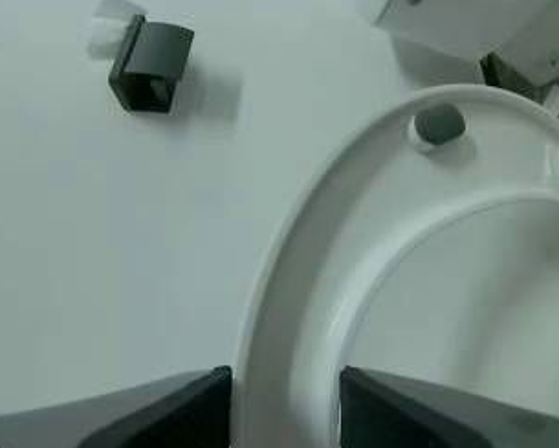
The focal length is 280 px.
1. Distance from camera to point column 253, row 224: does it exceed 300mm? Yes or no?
Yes.
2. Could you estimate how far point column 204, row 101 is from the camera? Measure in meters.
Around 0.573m.
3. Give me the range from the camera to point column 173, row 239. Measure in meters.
Around 0.516m.
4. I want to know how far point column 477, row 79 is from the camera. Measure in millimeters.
Around 751mm.
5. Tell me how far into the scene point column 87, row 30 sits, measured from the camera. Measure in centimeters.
Around 54.5cm.
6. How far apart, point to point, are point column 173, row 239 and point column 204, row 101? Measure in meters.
Around 0.307m.
